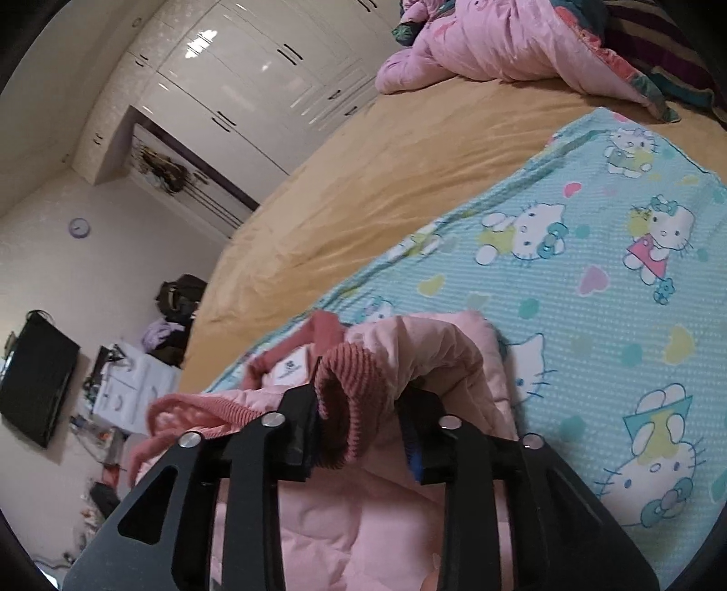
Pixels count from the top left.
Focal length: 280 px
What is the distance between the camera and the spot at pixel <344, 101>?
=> roughly 192.0 centimetres
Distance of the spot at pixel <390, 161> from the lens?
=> roughly 64.6 centimetres
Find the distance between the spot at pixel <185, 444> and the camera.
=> roughly 6.0 centimetres
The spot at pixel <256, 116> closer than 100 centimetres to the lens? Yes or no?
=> no
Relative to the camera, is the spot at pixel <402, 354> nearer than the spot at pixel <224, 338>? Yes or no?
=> yes
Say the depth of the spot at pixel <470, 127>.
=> roughly 48.6 centimetres
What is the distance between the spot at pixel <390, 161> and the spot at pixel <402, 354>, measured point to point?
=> roughly 66.7 centimetres
